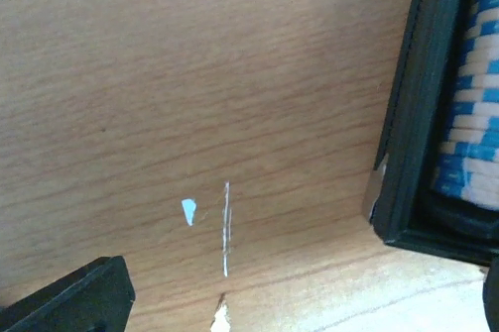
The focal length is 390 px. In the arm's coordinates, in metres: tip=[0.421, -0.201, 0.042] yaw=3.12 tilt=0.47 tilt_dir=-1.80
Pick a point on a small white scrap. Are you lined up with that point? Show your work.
Small white scrap: at (187, 203)
Spot straight below the gripper: (298, 251)
Gap right in the image ≈ -0.034 m
Gap up in the image ≈ 0.015 m
Image right, in the arm's axes = (cos(yaw), sin(yaw)) = (cos(3.12), sin(3.12)) = (-1.000, 0.022)
Image up, in the arm's axes = (-sin(yaw), cos(yaw)) = (-0.022, -1.000)
Move = gap right × image right + gap up × image up = -0.034 × (-1.000, 0.022) + 0.015 × (-0.022, -1.000) = (0.034, -0.016) m
Goal = tip + move = (0.421, -0.201) + (0.034, -0.016) = (0.455, -0.217) m
Distance to move = √(0.034² + (-0.016)²) = 0.038 m
Lined up (within 0.02 m)? 0.038 ≥ 0.02, so no
